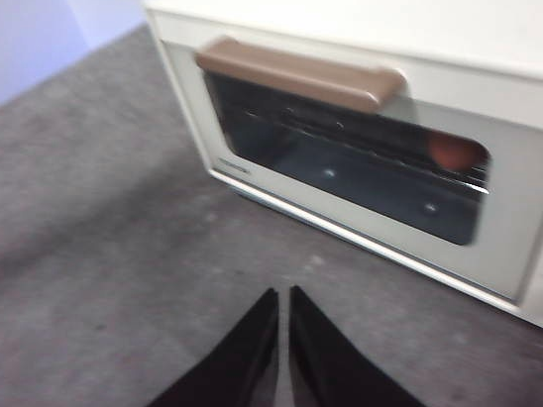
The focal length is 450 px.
**Question:** Estimate the true distance between the spot at pixel (434,355) and the oven located at (401,7). (Unit: cm) Digits only.
**Answer:** 22.6

**Question:** Estimate the true distance between the spot at pixel (44,28) and the spot at pixel (337,298). (Unit: cm) Digits only.
**Answer:** 125.8

**Question:** Estimate the true distance between the spot at pixel (335,205) and the spot at pixel (271,405). (Unit: cm) Digits only.
**Answer:** 25.2

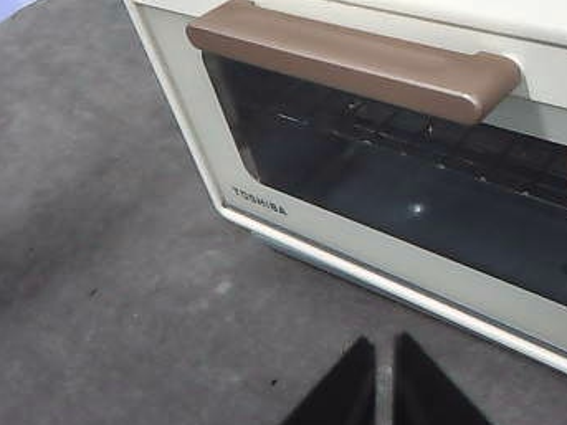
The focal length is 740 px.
**Question:** Estimate the true distance between the spot at pixel (245,300) and the spot at pixel (361,32). (Unit: cm) Digits only.
**Answer:** 22.1

**Question:** Estimate the true distance between the spot at pixel (95,166) and the spot at pixel (126,48). (Unit: cm) Digits only.
**Answer:** 17.5

**Question:** Estimate the true distance between the spot at pixel (529,245) and the spot at pixel (485,402). (Unit: cm) Digits only.
**Answer:** 8.4

